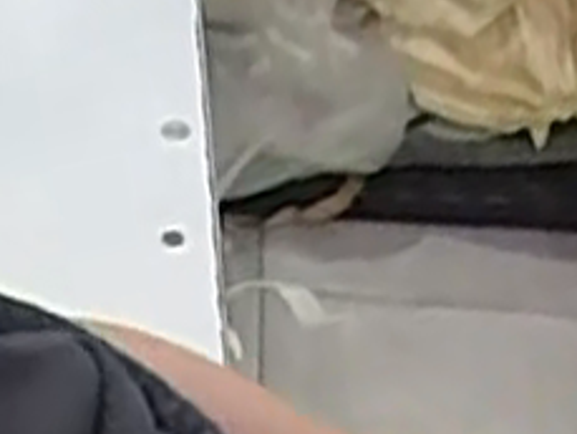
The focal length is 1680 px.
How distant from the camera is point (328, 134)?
1.773 meters

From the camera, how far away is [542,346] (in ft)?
5.767

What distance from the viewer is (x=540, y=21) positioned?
172.0 centimetres

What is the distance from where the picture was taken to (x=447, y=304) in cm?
178.1

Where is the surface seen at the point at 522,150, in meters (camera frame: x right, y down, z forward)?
(0.244, -0.070, 1.816)

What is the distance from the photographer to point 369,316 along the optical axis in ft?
5.622

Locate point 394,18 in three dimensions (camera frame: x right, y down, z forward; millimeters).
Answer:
(109, -205, 1780)

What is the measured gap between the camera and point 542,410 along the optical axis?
66.54 inches

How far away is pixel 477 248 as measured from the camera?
1.862 m

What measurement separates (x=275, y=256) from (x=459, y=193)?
0.777 ft

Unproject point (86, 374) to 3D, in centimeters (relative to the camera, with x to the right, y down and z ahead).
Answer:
(-3.1, 2.4, 25.9)

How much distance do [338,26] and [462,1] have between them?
14.0cm

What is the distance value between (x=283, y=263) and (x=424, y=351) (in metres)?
0.181

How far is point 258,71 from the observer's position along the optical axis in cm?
177.3

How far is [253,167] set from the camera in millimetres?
1777

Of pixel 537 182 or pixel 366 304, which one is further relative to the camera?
pixel 537 182

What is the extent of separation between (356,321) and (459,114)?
24.6 centimetres

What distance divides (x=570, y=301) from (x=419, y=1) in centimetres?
35.9

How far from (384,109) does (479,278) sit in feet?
0.685
